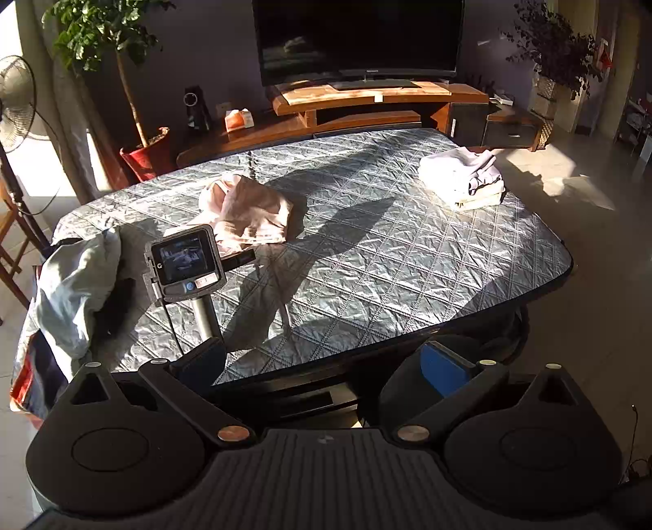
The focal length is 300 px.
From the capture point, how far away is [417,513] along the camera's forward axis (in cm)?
3.6

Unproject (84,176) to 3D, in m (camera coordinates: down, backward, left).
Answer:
(-0.463, -1.055, 1.150)

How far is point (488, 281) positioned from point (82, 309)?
2.383ft

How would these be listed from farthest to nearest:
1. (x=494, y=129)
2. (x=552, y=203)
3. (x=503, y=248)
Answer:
(x=494, y=129), (x=552, y=203), (x=503, y=248)

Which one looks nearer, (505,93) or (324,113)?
(324,113)

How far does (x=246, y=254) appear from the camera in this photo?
475 millimetres

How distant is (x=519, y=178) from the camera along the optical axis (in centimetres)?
142.2

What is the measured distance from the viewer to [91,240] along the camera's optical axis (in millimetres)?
538

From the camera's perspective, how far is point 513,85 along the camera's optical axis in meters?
1.657

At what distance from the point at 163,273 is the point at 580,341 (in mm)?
1215

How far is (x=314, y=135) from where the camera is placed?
1265 millimetres

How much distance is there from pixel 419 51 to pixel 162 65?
1306 millimetres

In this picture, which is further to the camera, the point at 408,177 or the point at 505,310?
the point at 408,177

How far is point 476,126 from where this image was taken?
57.15 inches

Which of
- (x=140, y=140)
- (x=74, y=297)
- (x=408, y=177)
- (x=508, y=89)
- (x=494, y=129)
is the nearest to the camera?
(x=74, y=297)

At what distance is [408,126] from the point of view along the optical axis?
4.355 ft

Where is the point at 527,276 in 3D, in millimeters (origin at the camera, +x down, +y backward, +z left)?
(5, -496, -390)

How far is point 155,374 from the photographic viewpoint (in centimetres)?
7.6

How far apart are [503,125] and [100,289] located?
6.810 ft

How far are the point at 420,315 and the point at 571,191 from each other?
1.752 meters

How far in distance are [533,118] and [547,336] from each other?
1.611 metres

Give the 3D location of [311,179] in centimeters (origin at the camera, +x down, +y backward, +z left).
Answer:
(-22.7, -71.6, 3.5)
